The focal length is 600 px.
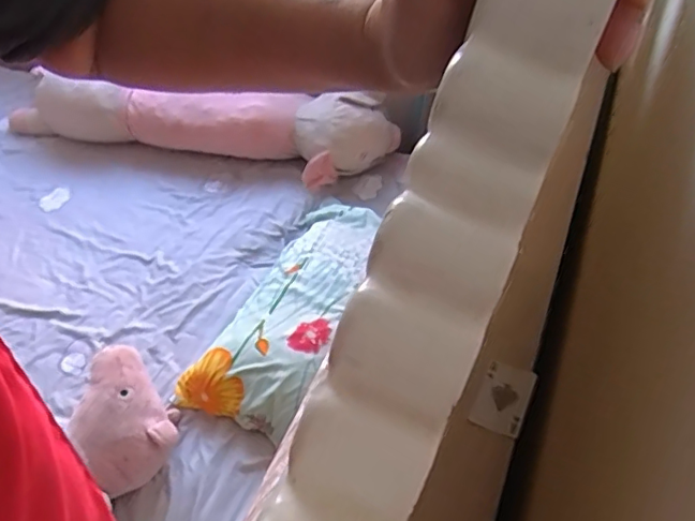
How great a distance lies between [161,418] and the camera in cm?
115.0

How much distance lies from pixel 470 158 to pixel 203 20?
204 mm

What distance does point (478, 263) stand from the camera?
16.1 cm

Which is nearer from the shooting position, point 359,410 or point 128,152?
point 359,410

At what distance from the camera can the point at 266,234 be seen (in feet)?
5.108

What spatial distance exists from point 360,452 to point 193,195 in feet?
5.367

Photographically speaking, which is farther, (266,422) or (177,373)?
(177,373)

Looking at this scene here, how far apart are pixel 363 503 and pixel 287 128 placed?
1616 millimetres

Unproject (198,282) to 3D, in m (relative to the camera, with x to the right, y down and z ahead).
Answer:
(-0.365, 0.054, 1.481)

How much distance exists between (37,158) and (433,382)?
6.861ft

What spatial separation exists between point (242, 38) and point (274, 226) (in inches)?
50.02

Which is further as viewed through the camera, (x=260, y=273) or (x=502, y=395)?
(x=260, y=273)

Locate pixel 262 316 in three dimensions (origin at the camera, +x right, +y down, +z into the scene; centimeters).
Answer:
(-18.0, 11.9, 127.1)

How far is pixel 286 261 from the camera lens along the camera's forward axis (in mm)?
1417

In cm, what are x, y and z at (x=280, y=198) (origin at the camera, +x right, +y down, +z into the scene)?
(-18.3, -16.9, 165.0)

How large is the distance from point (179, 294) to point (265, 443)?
0.473m

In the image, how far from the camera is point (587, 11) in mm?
175

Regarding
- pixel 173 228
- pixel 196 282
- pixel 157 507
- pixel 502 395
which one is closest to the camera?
pixel 502 395

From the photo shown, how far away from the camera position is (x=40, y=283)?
5.091 ft

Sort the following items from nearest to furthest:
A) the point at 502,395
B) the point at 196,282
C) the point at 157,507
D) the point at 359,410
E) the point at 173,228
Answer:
the point at 359,410
the point at 502,395
the point at 157,507
the point at 196,282
the point at 173,228

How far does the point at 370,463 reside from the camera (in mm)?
160

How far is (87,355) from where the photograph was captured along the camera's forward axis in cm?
140.0

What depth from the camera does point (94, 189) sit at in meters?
1.810
